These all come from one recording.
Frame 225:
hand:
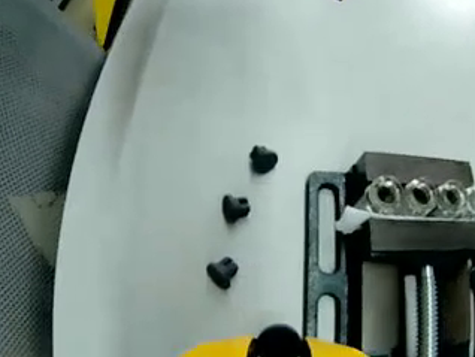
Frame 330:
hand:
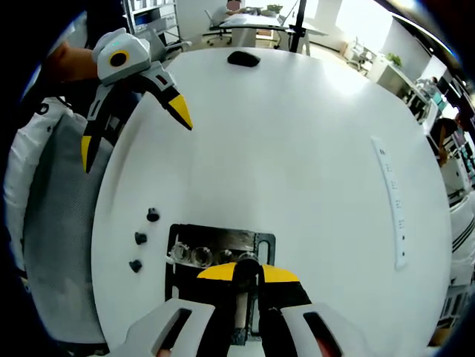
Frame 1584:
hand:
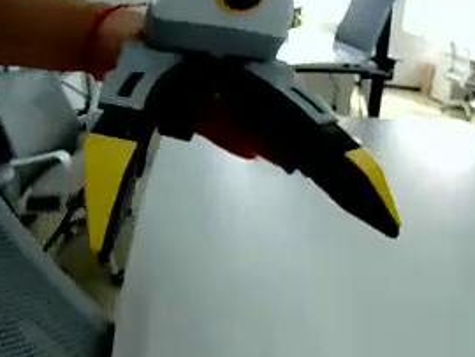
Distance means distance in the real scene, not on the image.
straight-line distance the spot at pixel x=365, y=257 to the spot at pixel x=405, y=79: 192.4 inches
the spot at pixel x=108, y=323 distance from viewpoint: 11.1 inches
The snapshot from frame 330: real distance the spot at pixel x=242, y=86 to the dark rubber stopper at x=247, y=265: 13.8 inches
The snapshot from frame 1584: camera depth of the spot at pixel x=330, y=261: 13.0 inches
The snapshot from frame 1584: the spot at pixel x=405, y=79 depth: 178.8 inches
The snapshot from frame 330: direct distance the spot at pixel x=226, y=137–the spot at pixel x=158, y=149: 4.8 inches
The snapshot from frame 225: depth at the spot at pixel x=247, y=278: 7.6 inches
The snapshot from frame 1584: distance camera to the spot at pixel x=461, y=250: 13.3 inches
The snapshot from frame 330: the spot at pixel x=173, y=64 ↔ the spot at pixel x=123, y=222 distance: 20.3 inches
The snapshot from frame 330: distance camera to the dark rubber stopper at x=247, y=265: 4.7 inches
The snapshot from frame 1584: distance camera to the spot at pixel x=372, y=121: 28.5 inches
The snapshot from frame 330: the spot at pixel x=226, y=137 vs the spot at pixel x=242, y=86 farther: The spot at pixel x=242, y=86
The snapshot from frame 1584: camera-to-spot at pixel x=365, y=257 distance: 13.1 inches
